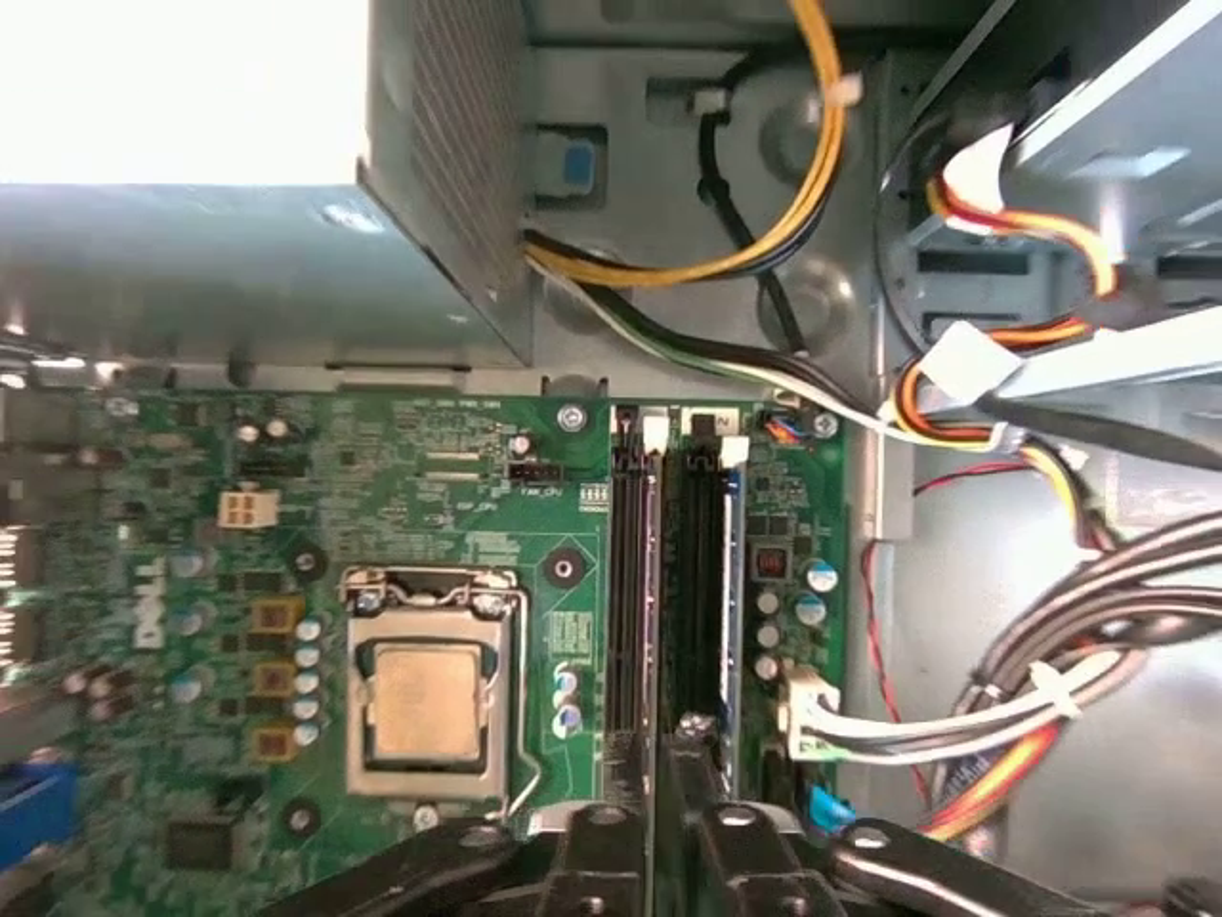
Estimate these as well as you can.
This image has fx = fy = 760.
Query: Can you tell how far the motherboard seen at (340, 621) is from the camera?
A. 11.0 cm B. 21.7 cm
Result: B
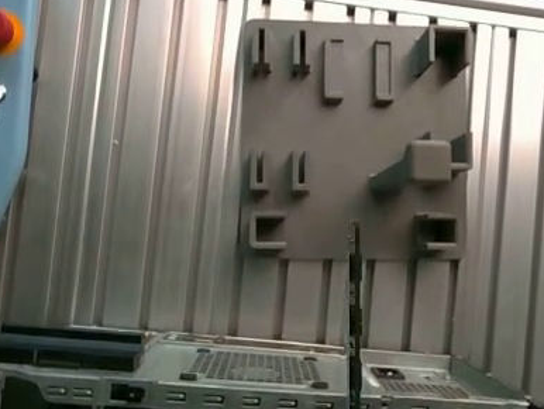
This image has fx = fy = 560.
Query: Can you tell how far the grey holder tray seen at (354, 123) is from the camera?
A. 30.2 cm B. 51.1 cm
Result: B
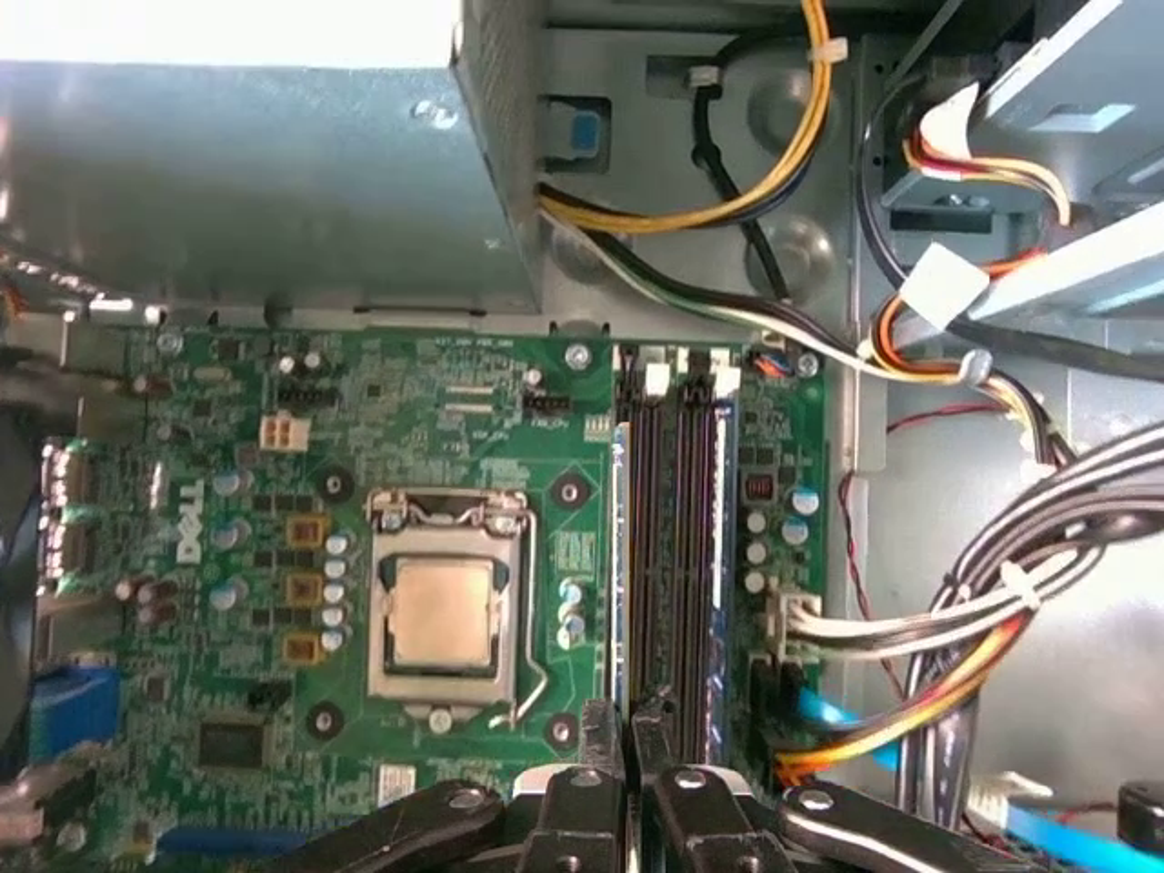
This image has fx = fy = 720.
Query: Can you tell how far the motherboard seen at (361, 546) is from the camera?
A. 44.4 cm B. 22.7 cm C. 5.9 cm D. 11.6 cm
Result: B
